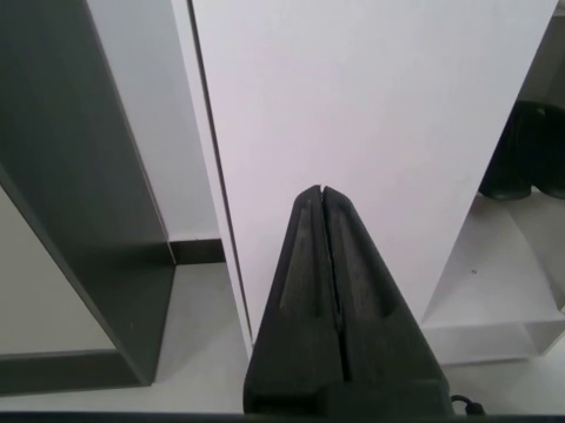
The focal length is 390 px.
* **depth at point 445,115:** 30.4 cm.
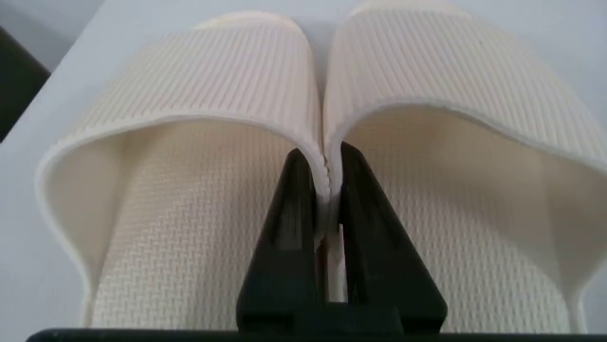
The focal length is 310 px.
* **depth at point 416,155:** 16.6 cm.
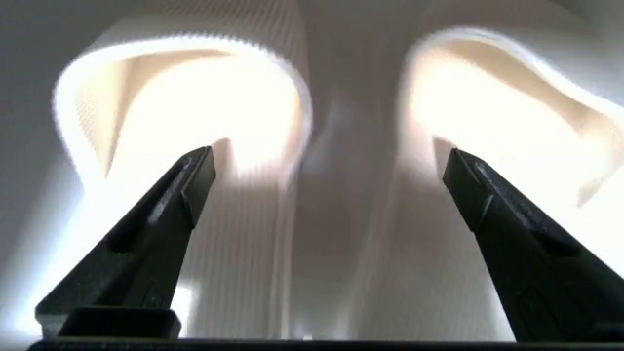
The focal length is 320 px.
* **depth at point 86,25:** 18.6 cm.
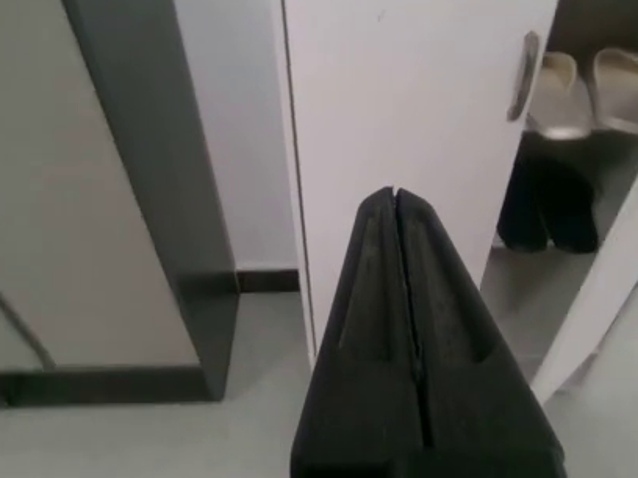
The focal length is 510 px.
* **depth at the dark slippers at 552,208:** 78.5 cm.
